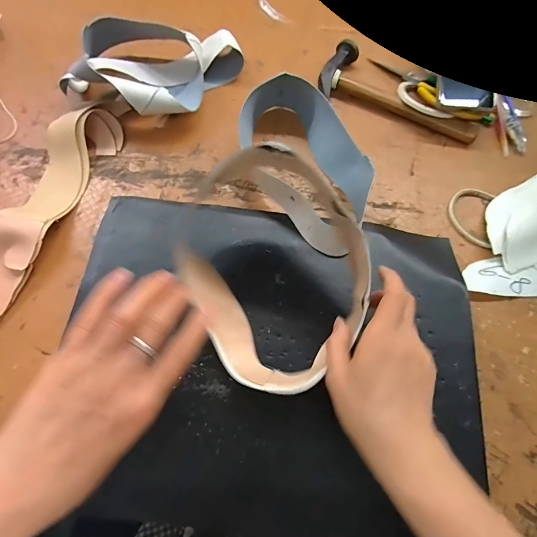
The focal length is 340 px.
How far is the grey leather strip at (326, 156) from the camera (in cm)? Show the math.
Edge pixels: (243, 103), (346, 252)
True size parallel to the image plane ≈ 23.0 cm
Apparent size = √((346 − 243)² + (252 − 103)²) = 181 px
Depth = focal length × true size ÷ apparent size = 340 × 23.0 ÷ 181 = 43.2 cm
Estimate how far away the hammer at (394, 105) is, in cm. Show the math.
Edge pixels: (335, 47), (473, 142)
True size parallel to the image plane ≈ 24.7 cm
Apparent size = √((473 − 335)² + (142 − 47)²) = 168 px
Depth = focal length × true size ÷ apparent size = 340 × 24.7 ÷ 168 = 50.0 cm
